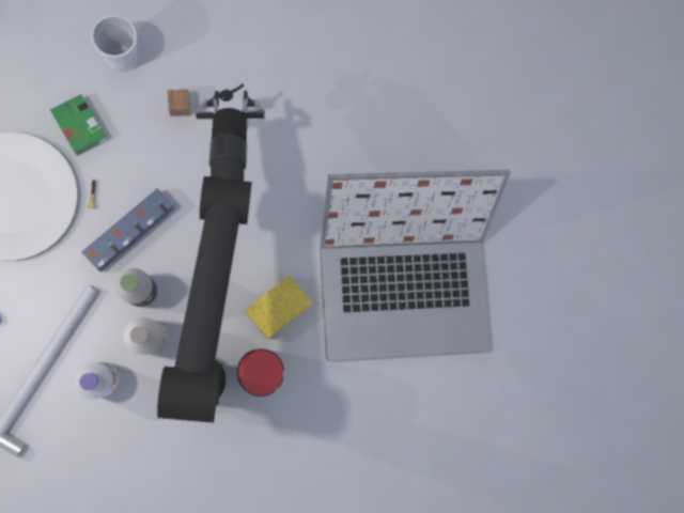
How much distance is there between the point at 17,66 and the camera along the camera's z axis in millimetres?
1455

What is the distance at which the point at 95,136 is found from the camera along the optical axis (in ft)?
4.701

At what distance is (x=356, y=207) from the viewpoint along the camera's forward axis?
1.395 m

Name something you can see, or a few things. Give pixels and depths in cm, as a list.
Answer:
- bottle [96, 379]: 126.8 cm
- jar [260, 372]: 130.0 cm
- cup [115, 42]: 146.9 cm
- plate [9, 196]: 141.6 cm

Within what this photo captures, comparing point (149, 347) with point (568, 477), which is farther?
point (568, 477)

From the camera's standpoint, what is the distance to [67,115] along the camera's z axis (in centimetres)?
143.0

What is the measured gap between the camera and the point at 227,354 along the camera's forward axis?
144.2cm

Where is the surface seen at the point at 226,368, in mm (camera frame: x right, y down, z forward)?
(-229, 220, 1438)

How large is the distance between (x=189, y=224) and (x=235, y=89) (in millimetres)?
291

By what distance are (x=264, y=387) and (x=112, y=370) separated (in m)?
0.295

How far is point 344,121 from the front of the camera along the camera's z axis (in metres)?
1.539

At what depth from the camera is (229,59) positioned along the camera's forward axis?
152.0cm

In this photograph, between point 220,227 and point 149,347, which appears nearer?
point 220,227

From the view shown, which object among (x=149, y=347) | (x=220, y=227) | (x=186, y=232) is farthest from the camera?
(x=186, y=232)

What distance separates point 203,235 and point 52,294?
1.366 feet

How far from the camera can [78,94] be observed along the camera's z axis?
146.6 cm

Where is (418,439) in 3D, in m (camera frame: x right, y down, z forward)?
(0.153, 0.368, 1.475)

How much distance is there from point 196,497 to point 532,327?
76.0cm
